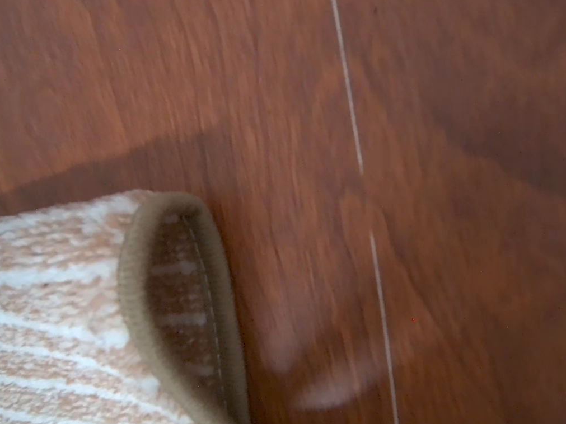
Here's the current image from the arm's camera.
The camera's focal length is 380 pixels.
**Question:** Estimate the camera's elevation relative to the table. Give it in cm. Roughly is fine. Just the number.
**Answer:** 8

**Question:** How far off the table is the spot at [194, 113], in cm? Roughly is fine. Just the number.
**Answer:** 0

